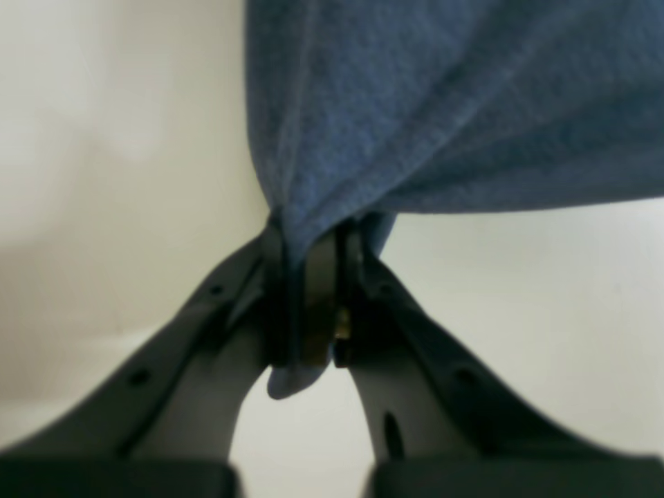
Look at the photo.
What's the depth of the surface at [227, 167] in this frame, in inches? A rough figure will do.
about 6 in
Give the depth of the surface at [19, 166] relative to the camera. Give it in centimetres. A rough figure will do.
about 16 cm
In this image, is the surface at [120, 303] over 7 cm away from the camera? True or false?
true
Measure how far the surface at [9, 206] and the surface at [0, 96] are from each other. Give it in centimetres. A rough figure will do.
about 5 cm
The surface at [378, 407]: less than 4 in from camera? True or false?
true
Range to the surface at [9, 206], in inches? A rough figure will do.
about 7 in
